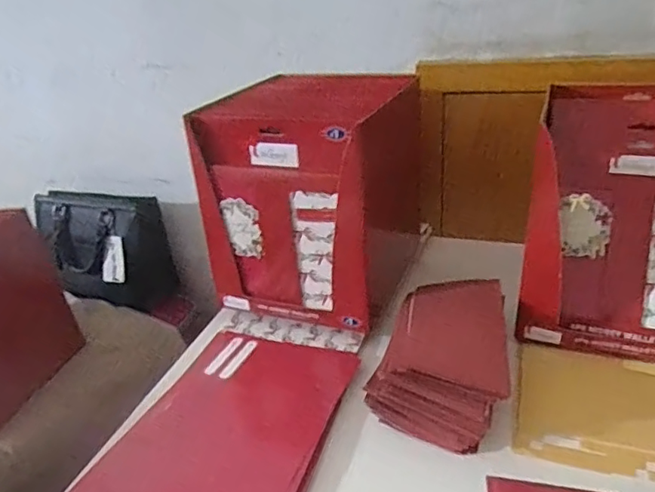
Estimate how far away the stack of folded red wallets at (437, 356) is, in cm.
55.5
